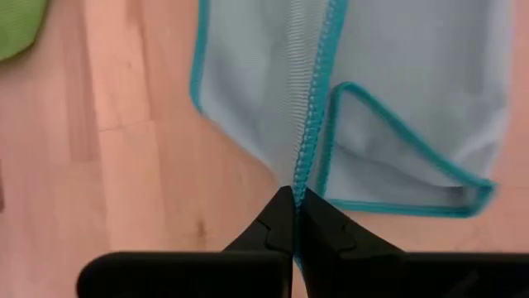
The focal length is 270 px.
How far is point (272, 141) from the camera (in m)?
0.168
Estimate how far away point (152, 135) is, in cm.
18.8
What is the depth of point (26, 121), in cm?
20.9
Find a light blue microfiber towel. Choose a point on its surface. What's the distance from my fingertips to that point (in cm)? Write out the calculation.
Where the fingertips would meet: pixel (291, 196), depth: about 10.9 cm
Light blue microfiber towel: pixel (353, 87), depth: about 15.7 cm
Ahead = object depth - fingertip depth = 15.7 - 10.9 = 4.8 cm
Right of the fingertips: about 4.1 cm
Down from the fingertips: about -5.6 cm
Distance = sqrt(ahead^2 + right^2 + down^2) = sqrt(4.8^2 + 4.1^2 + (-5.6)^2) = 8.4 cm
